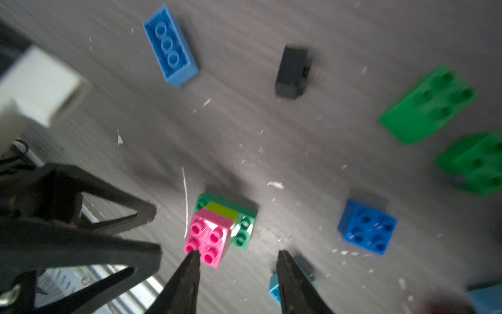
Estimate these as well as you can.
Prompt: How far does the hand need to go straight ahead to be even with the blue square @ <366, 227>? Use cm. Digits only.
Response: 4.3

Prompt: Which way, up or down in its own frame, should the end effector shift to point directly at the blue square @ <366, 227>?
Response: down

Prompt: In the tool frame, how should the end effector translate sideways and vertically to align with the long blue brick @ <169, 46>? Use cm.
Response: left by 7.8; up by 10.4

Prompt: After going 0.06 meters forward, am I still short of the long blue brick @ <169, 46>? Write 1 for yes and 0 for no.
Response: 1

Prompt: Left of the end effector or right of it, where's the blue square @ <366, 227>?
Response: right

